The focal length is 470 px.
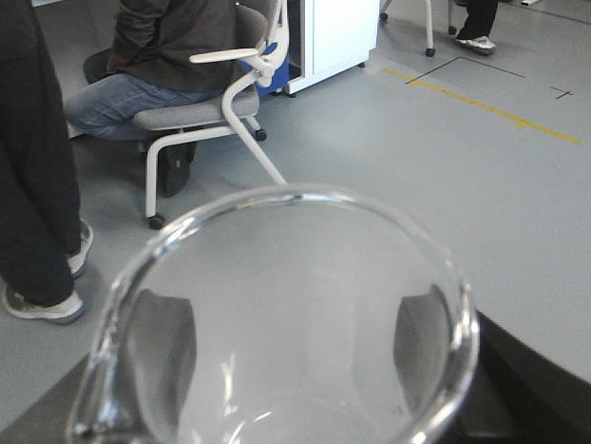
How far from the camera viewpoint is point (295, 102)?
95.11 inches

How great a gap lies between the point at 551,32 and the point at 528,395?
3672 millimetres

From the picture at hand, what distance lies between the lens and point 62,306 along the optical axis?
4.402ft

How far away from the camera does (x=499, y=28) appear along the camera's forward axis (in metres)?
3.160

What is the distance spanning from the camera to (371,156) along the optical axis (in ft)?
6.635

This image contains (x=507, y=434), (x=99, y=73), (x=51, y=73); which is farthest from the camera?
(x=99, y=73)

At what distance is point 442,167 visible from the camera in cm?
195.0

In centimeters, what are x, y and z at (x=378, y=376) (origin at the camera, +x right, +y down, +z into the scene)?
(1.8, 3.4, 10.6)

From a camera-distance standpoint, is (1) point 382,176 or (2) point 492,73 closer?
(1) point 382,176

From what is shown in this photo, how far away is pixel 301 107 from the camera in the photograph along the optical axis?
2.361m

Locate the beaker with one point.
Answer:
(279, 307)

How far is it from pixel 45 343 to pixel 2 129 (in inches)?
24.64

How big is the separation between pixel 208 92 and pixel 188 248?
4.793ft

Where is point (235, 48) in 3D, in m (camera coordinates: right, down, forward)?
(-0.193, -0.558, 1.486)

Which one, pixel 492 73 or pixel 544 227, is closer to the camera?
pixel 544 227

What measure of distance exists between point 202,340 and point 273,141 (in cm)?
205.3

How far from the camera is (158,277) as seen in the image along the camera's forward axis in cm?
10.2

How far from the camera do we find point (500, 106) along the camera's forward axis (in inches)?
92.23
